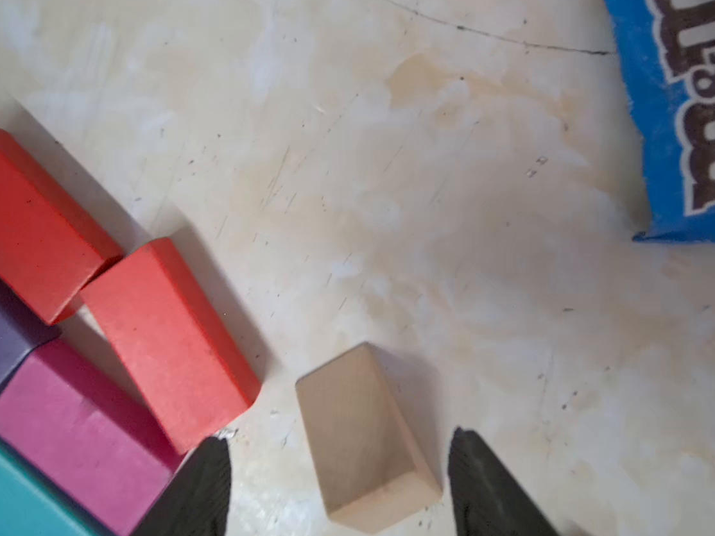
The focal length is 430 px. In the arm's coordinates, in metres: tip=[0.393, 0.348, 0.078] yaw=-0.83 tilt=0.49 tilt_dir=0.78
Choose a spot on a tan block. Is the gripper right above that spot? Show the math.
Tan block: pixel (366, 442)
Going straight down, the gripper lands at: (343, 376)
Offset right in the picture ≈ 0.007 m
Offset up in the picture ≈ -0.015 m
Picture right, in the arm's axes = (cos(yaw), sin(yaw)) = (cos(-0.83), sin(-0.83)) = (0.675, -0.738)
Picture up, in the arm's axes = (-sin(yaw), cos(yaw)) = (0.738, 0.675)
Move = offset right · picture right + offset up · picture up = 0.007 · (0.675, -0.738) + (-0.015) · (0.738, 0.675) = (-0.006, -0.015) m
Target = tip + move = (0.393, 0.348) + (-0.006, -0.015) = (0.387, 0.333) m
Length of the move = √((-0.006)² + (-0.015)²) = 0.016 m
Lined up (within 0.02 m)? 0.016 < 0.02, so yes
